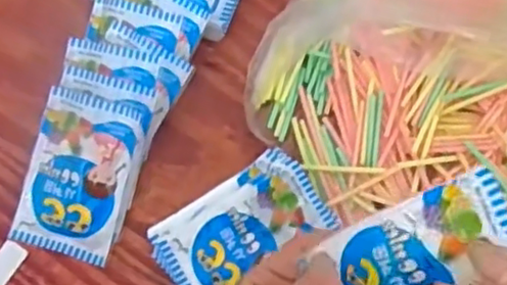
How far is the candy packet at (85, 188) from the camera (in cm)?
43.1
